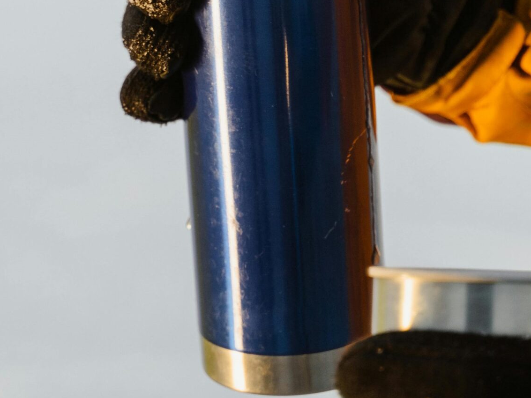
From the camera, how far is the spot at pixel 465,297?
68.5 centimeters

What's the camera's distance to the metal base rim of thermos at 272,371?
77.6 centimeters

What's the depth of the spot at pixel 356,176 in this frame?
78.1 centimeters

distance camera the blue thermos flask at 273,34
75.3 centimeters

